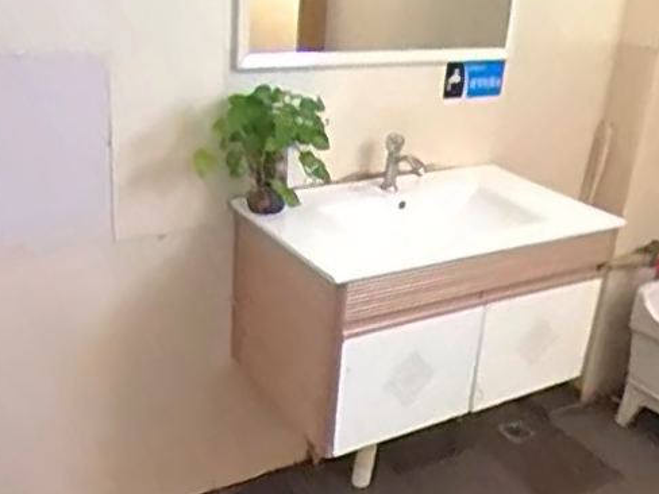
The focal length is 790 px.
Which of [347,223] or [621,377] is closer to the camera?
[347,223]

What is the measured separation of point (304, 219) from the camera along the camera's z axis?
1500 millimetres

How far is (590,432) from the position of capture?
2165 mm

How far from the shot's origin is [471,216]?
166.9cm

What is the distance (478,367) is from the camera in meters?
1.588

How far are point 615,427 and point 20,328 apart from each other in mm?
1545

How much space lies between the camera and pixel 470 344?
1555 millimetres

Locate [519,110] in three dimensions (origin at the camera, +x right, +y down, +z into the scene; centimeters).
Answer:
(42.7, -30.8, 179.0)

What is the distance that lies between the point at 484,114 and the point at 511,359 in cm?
53.8

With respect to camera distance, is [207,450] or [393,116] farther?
[207,450]

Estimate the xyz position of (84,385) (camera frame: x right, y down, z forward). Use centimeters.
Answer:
(-51.2, 28.9, 165.6)

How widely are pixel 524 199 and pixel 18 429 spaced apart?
1.154 meters

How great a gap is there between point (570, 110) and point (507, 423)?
83.7 cm

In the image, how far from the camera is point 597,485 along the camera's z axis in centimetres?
207.8

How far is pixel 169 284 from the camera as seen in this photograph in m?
1.573

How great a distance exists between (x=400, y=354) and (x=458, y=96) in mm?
576

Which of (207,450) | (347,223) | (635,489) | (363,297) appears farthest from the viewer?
(635,489)

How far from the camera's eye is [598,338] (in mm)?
2189

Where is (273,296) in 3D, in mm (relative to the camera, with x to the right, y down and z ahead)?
(-113, 100, 1603)

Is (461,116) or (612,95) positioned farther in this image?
(612,95)

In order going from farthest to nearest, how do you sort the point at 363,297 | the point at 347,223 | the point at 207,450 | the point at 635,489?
1. the point at 635,489
2. the point at 207,450
3. the point at 347,223
4. the point at 363,297

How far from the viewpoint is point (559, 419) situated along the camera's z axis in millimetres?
2188

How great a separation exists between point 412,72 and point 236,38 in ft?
1.304
